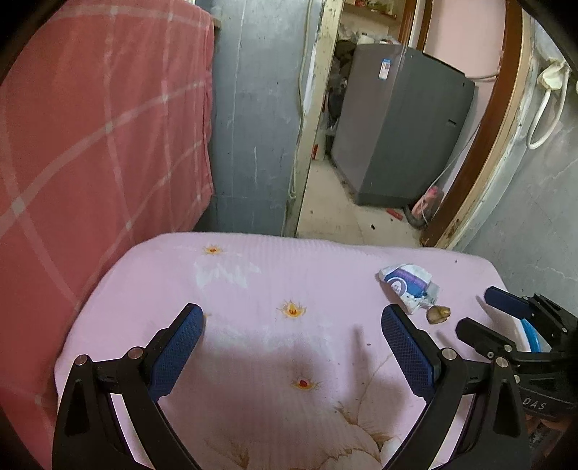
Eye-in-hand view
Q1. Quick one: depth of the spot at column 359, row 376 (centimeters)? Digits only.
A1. 11.8

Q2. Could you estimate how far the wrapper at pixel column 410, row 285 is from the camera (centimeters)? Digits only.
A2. 15.3

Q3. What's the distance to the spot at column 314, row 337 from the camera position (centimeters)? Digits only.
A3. 13.3

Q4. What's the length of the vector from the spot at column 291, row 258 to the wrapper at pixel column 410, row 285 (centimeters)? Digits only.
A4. 9.7

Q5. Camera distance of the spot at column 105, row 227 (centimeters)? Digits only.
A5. 14.7

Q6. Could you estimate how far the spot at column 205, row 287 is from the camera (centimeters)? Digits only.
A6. 13.7

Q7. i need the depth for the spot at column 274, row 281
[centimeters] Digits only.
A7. 15.6

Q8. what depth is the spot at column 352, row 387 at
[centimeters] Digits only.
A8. 11.2

